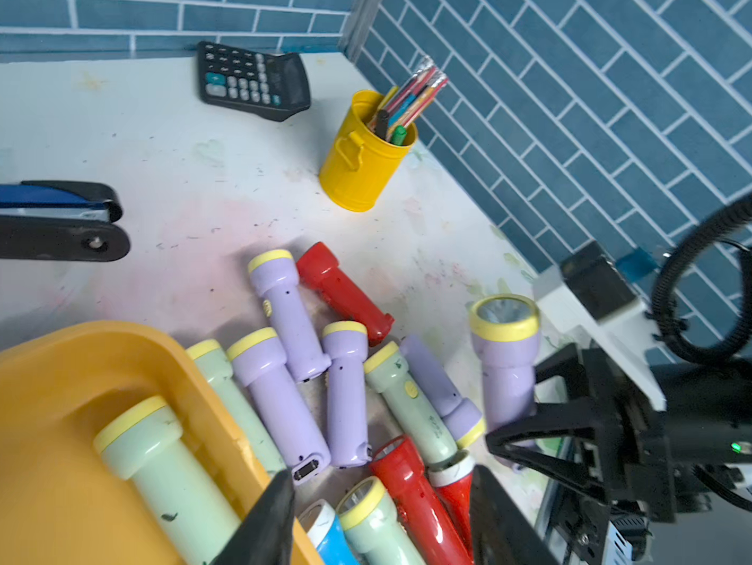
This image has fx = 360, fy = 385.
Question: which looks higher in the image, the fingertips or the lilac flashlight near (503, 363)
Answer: the lilac flashlight near (503, 363)

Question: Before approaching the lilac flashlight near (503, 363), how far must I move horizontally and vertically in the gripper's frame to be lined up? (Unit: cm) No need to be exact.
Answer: 9cm right / 8cm down

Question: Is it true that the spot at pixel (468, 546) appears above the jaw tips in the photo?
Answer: no

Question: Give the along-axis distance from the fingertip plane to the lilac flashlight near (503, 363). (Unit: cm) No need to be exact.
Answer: 14cm

